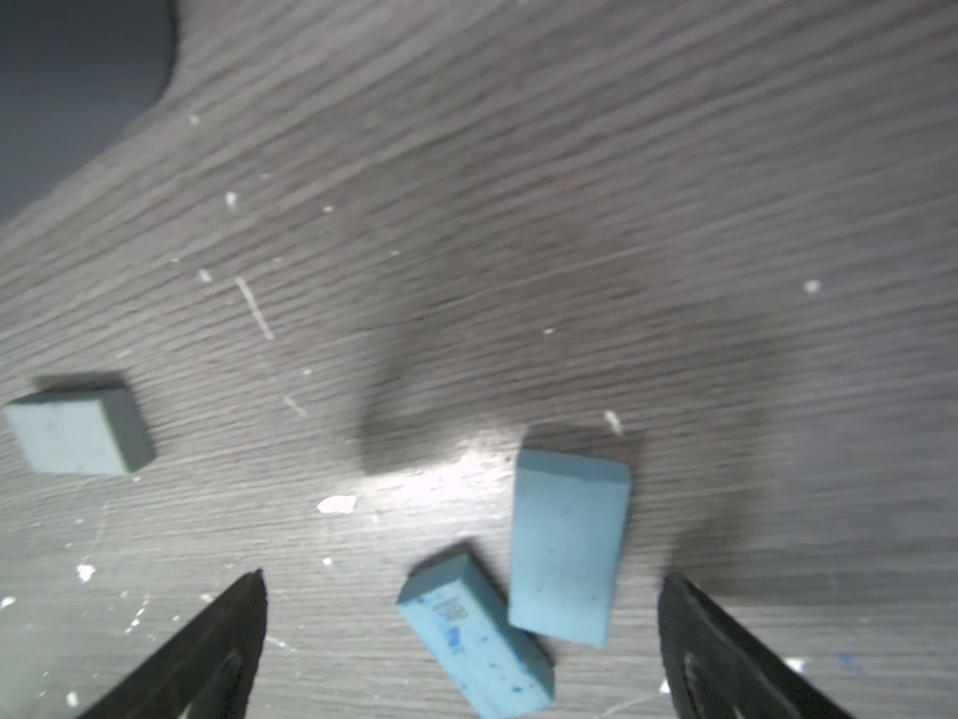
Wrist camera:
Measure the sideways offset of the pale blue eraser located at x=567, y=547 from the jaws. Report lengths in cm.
Right: 2.2 cm.
